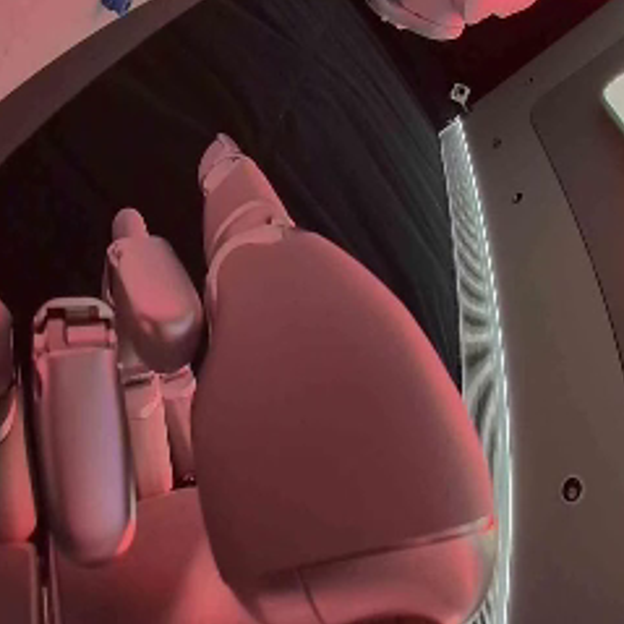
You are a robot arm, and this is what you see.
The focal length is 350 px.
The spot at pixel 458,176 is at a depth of 259.7 cm.
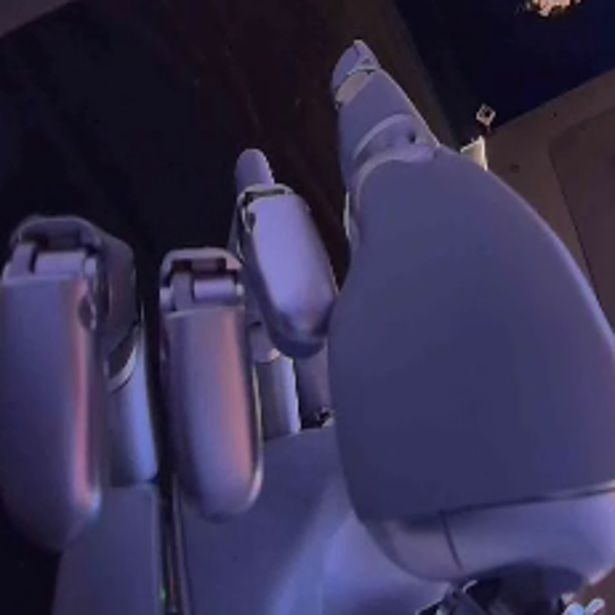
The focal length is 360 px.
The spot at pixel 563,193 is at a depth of 188.6 cm.
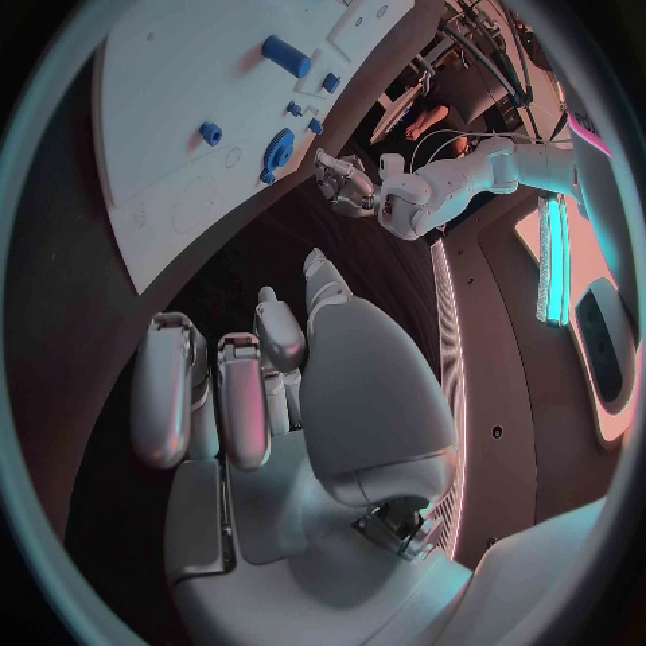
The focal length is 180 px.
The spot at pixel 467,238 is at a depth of 200.3 cm.
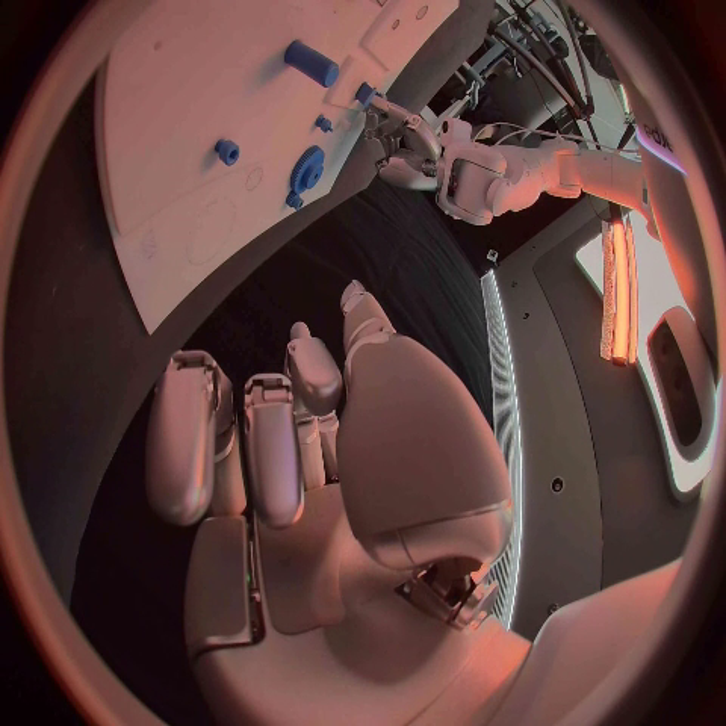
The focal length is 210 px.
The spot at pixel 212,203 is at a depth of 13.2 cm.
